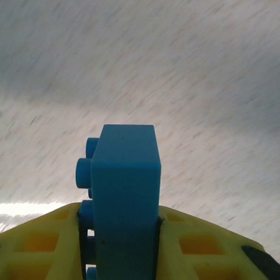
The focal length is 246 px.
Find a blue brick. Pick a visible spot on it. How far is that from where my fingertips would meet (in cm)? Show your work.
Where the fingertips would meet: at (119, 218), depth ~ 9.3 cm
Blue brick: at (126, 185), depth ~ 6.7 cm
Ahead = object depth - fingertip depth = 6.7 - 9.3 = -2.6 cm
Right of the fingertips ~ 0.2 cm
Down from the fingertips ~ -1.9 cm
Distance = sqrt(ahead**2 + right**2 + down**2) = sqrt((-2.6)**2 + 0.2**2 + (-1.9)**2) = 3.2 cm
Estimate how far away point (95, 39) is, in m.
0.196
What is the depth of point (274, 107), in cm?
26.8
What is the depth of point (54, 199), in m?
0.204
